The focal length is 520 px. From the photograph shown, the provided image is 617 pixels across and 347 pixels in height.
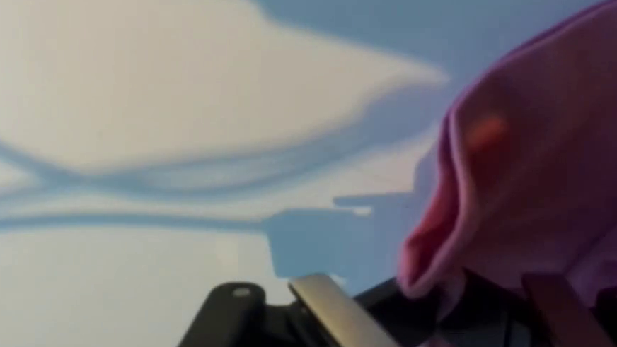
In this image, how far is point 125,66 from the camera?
141 mm

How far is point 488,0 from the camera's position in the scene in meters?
0.123

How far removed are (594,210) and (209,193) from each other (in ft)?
0.386

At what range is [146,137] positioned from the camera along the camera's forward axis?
15.4 centimetres

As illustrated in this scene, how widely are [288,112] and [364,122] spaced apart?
0.021m

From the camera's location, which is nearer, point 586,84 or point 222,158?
point 586,84

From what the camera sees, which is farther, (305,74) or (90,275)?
(90,275)

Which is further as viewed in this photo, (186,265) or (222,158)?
(186,265)

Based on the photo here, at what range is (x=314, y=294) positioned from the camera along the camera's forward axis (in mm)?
120

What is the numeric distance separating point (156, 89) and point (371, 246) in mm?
84

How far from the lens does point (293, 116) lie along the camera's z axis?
0.480 feet

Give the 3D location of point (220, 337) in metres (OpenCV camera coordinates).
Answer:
(-0.018, 0.033, 0.103)

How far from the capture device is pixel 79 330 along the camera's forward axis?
0.213 metres

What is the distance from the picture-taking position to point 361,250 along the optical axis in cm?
17.5

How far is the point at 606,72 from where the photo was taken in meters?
0.128

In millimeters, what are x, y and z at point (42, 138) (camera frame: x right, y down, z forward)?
(-78, -10, 157)

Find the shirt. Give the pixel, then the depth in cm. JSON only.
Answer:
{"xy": [598, 117], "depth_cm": 13.5}

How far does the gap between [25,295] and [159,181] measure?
86 millimetres
